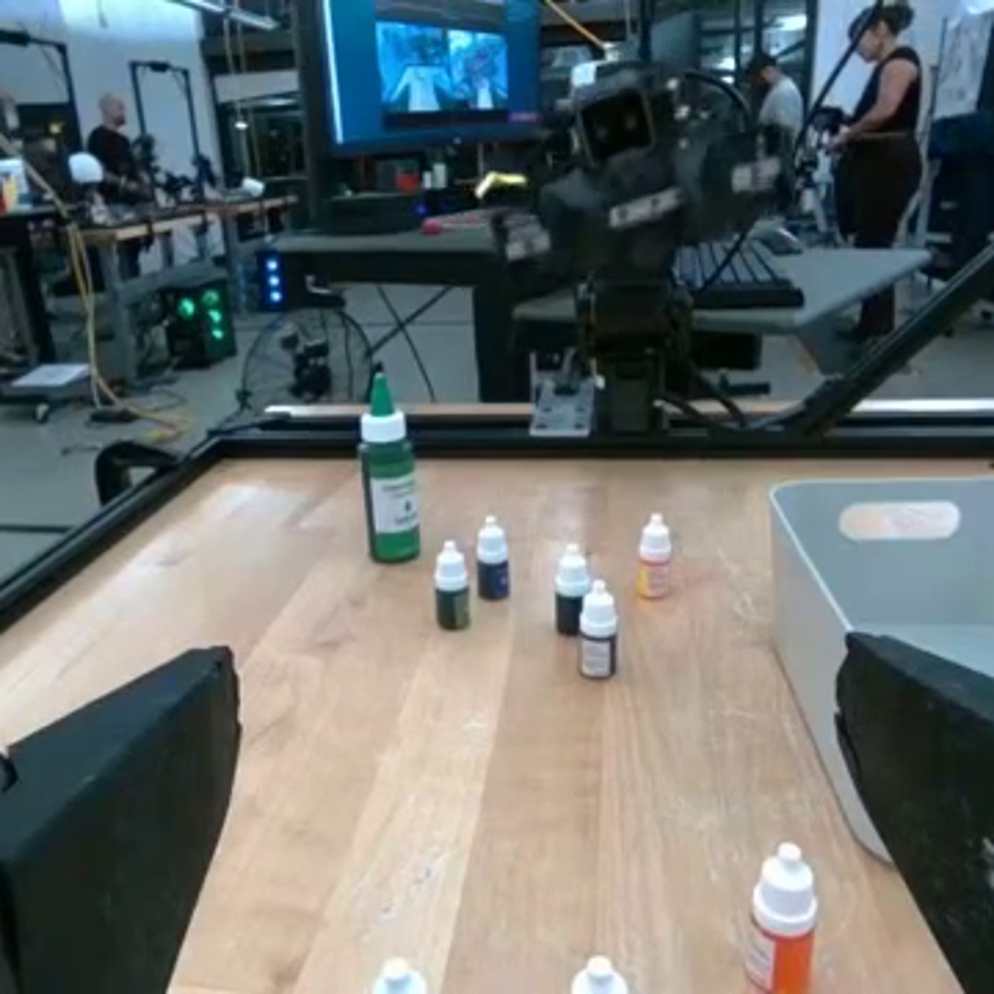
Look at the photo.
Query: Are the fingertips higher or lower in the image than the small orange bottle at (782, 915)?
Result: Higher.
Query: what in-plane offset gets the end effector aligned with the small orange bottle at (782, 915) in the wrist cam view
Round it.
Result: Right 9cm / down 15cm.
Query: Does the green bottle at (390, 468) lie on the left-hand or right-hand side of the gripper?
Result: Left.
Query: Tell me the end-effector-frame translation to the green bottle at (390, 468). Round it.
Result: Left 5cm / down 11cm / forward 43cm.
